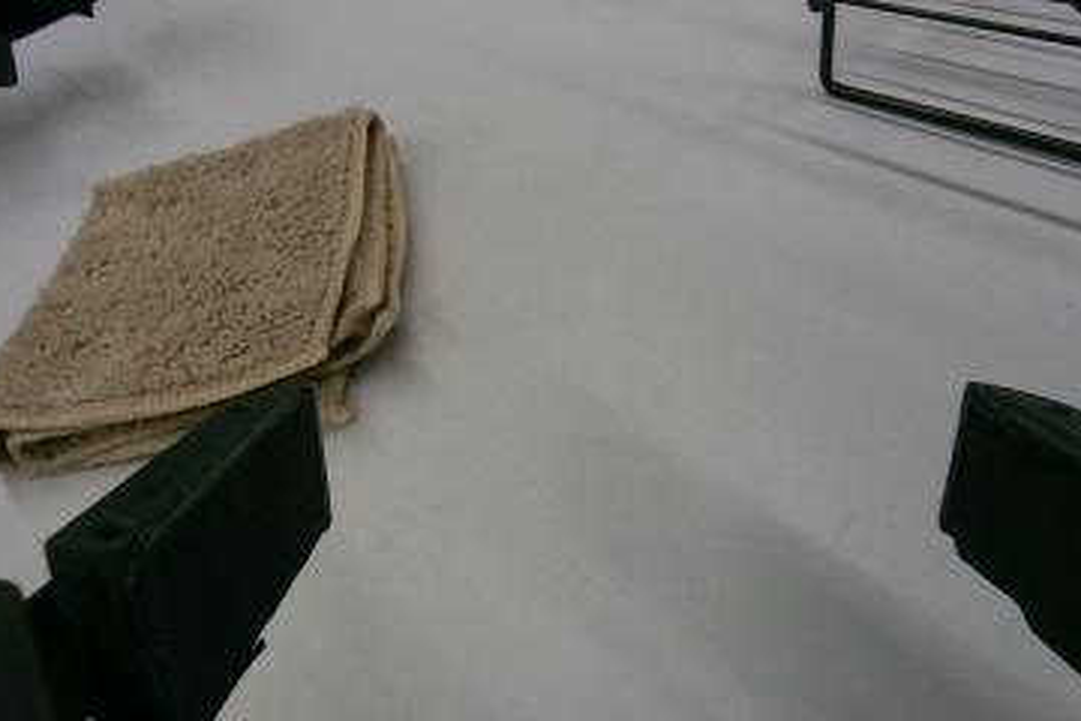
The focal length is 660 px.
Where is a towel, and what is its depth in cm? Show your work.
Pixel: (220, 292)
Endpoints: (23, 320), (403, 257)
Apparent span = sqrt((403 - 23)^2 + (320 - 257)^2) = 385 px
True span ≈ 13.0 cm
Depth = focal length * true span / apparent span = 660 * 13.0 / 385 = 22.3 cm
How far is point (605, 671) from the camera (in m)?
0.133
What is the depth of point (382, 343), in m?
0.202
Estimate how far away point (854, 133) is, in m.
0.212
